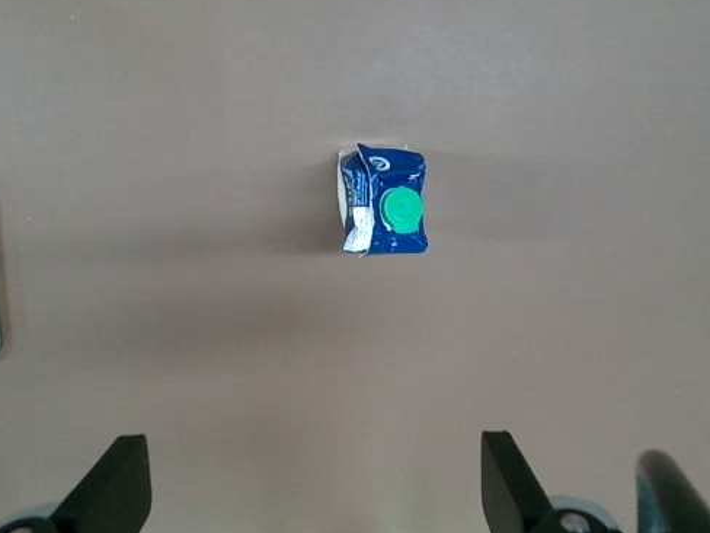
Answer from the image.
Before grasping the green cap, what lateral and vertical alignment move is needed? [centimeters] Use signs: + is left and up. -5.0, 5.2
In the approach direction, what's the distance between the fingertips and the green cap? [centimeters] 26.8
